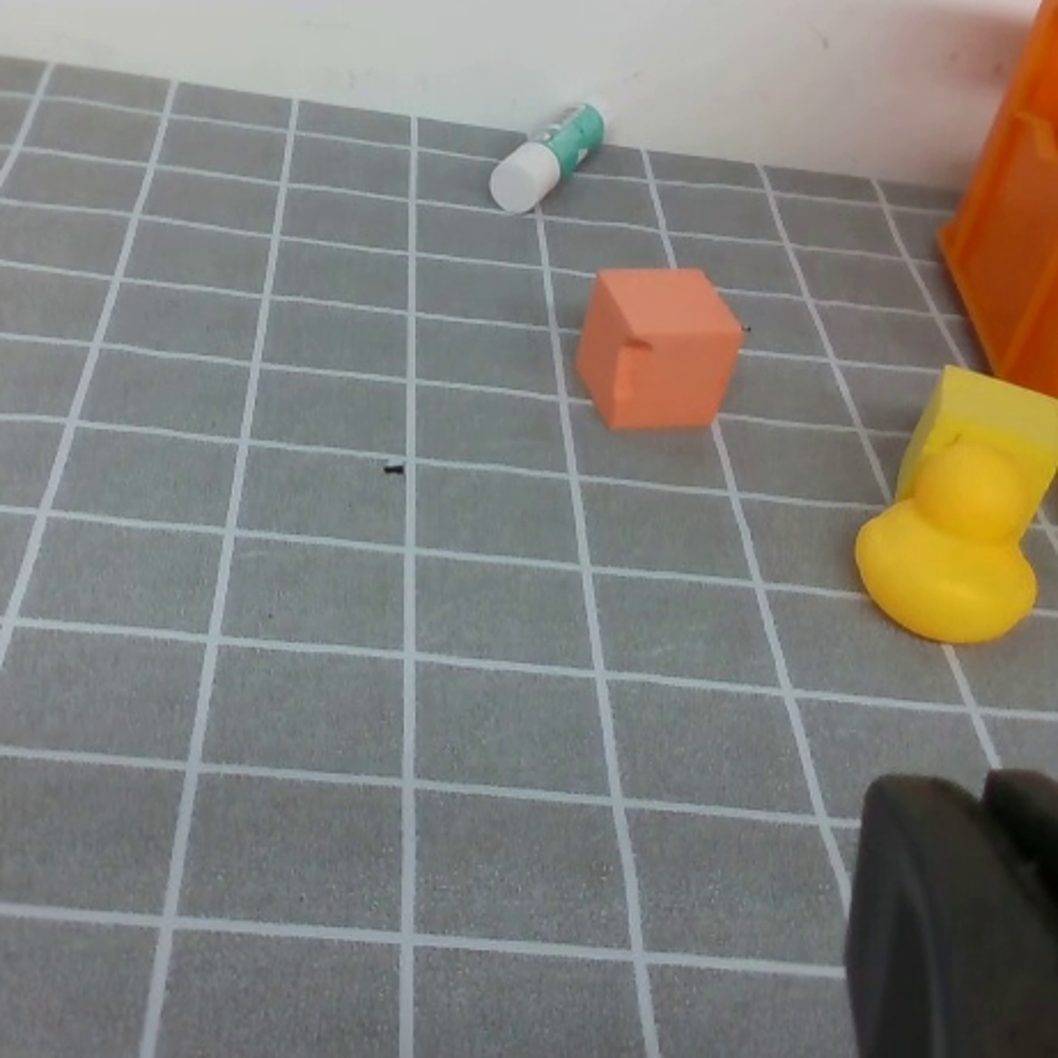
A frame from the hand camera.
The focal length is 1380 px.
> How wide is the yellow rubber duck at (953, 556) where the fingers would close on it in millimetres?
49
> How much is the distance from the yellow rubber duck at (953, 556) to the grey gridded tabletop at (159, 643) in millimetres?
214
